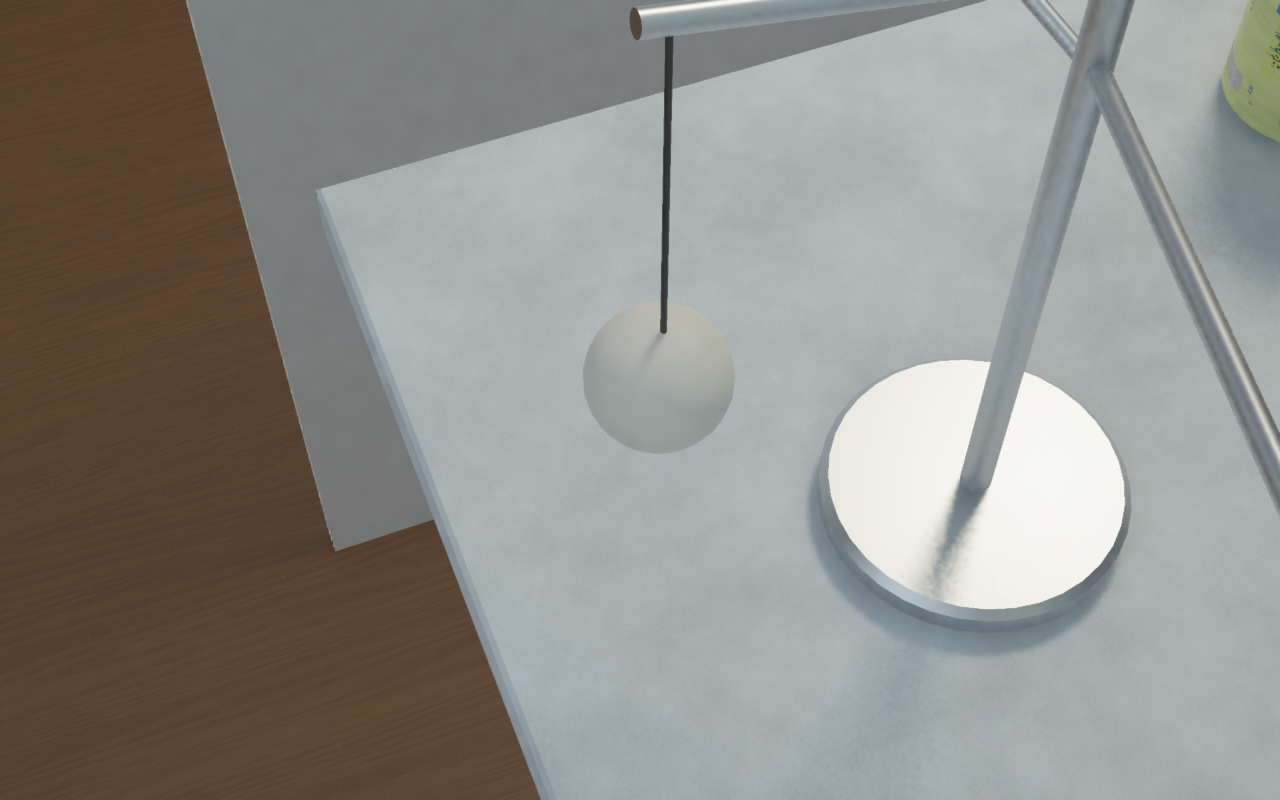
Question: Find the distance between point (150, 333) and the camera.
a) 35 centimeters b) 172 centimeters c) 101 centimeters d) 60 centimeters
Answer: b) 172 centimeters

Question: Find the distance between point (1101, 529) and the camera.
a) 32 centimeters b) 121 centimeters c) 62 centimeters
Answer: c) 62 centimeters

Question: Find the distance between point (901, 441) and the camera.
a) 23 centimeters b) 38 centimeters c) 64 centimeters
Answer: c) 64 centimeters

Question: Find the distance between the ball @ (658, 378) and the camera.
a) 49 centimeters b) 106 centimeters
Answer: a) 49 centimeters

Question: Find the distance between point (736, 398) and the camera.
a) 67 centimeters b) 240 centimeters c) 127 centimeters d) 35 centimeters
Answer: a) 67 centimeters

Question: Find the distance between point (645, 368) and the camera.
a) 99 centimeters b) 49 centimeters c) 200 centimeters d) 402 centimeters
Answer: b) 49 centimeters

